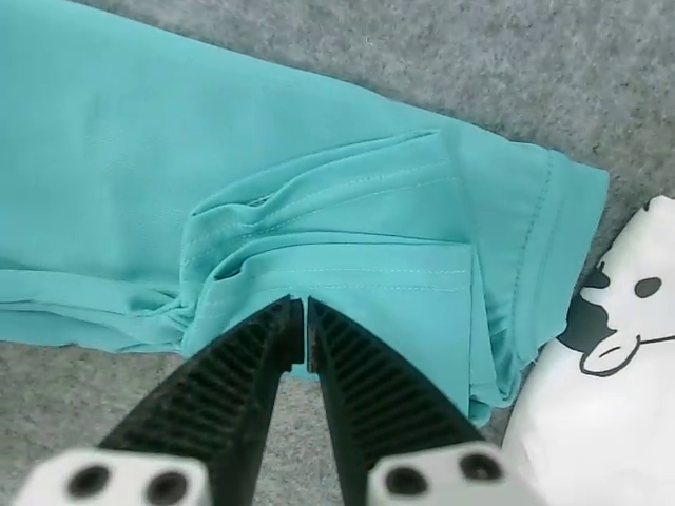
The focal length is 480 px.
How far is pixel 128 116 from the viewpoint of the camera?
17.5 cm

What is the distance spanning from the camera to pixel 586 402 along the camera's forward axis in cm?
20.6

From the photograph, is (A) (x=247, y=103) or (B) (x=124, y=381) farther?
(B) (x=124, y=381)

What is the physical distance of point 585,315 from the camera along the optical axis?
193mm

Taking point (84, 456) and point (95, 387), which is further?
point (95, 387)

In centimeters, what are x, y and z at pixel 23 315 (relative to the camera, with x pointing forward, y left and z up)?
(19.9, 12.8, -2.8)

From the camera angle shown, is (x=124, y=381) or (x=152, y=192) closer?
(x=152, y=192)

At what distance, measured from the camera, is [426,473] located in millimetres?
75

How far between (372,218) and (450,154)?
0.117 feet

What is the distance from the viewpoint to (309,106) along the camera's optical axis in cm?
17.3

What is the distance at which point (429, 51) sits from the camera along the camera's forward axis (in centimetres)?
17.3

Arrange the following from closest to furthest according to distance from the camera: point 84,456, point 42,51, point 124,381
point 84,456 → point 42,51 → point 124,381

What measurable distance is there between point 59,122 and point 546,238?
0.183m

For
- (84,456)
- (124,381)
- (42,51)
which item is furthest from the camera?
(124,381)

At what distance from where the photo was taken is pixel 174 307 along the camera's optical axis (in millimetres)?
190

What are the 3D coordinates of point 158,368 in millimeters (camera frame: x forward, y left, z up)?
(220, 79, -55)

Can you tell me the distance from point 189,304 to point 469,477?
5.38 inches

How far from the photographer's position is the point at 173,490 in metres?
0.073

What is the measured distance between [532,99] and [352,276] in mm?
93

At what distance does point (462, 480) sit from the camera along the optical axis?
7.4cm

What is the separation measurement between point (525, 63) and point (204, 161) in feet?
0.402

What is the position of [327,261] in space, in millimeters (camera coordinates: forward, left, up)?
(179, 2, -5)

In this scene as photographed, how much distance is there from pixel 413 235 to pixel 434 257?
0.036 ft
